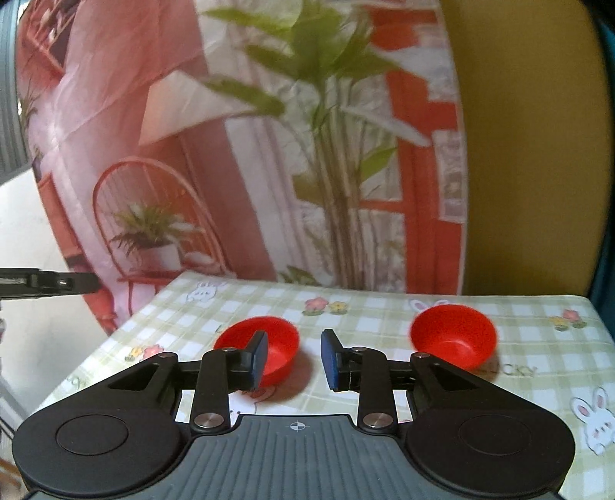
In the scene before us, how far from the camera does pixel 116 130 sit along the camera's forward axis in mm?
513

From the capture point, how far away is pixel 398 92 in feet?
1.14

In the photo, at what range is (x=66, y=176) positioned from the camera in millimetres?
626

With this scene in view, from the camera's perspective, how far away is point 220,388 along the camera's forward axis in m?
0.07

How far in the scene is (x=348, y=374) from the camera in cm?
9.1

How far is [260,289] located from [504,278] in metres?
0.49

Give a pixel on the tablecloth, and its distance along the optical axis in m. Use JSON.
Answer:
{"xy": [538, 319], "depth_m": 0.338}

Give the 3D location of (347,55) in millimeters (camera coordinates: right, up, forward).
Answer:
(79, 319, 338)

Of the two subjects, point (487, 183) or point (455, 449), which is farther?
point (487, 183)

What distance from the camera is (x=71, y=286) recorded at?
0.18 meters

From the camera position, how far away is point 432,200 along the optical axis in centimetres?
41.8

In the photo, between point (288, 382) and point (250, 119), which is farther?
point (250, 119)

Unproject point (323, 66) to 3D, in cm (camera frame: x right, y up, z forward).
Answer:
(4.4, 30.9, 35.9)

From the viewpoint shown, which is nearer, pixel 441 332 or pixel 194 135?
pixel 441 332

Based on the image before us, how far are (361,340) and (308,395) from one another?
4.73 inches

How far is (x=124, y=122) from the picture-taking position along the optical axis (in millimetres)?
497

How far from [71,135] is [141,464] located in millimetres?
874

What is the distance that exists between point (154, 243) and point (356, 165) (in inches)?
21.60

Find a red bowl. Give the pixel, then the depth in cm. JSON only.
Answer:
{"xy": [454, 340], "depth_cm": 34.8}
